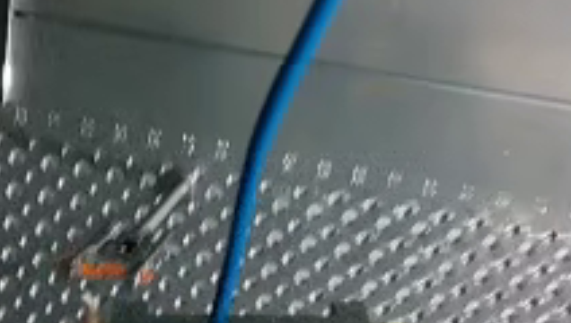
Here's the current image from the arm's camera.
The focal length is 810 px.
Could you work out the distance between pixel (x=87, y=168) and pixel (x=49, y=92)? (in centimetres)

4.8 centimetres

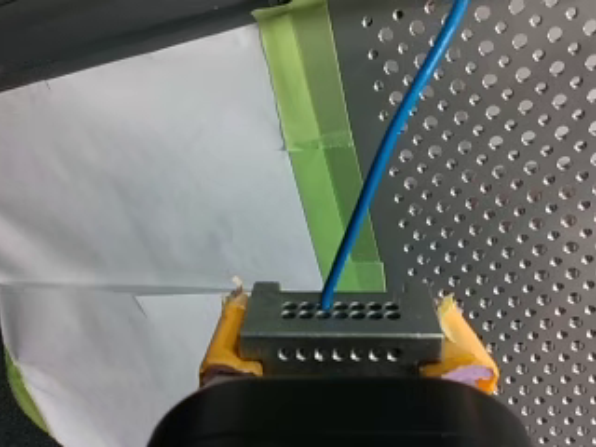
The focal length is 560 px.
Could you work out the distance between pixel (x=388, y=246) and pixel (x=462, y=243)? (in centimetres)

5.4 centimetres

